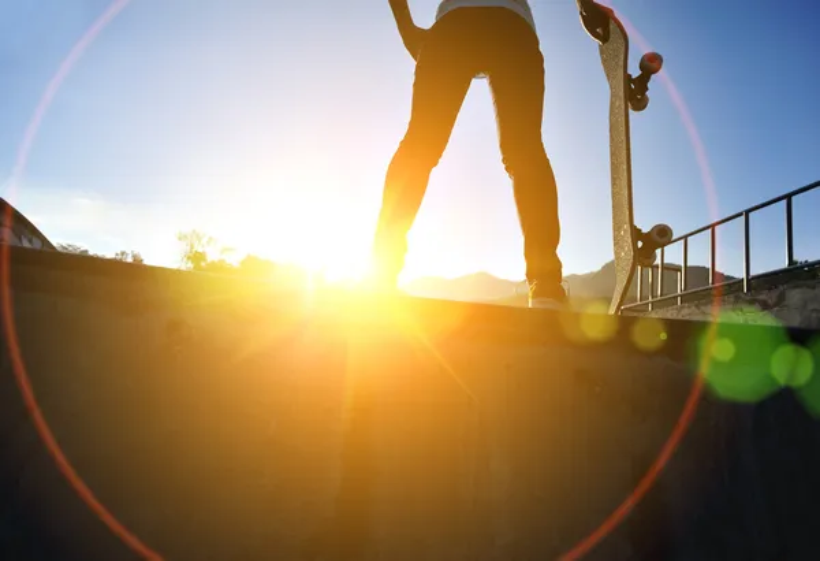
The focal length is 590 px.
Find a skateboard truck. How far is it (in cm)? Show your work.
Location: (643, 81)
Edges: (633, 110), (655, 52)
Size in pixels = √((655 − 633)² + (110 − 52)²) = 62 px
True size ≈ 16.5 cm
Distance from the camera = focal length × true size ÷ size in pixels = 590 × 16.5 ÷ 62 = 157.0 cm
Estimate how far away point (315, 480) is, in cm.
67.1
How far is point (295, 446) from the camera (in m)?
0.68
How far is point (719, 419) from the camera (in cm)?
78.1
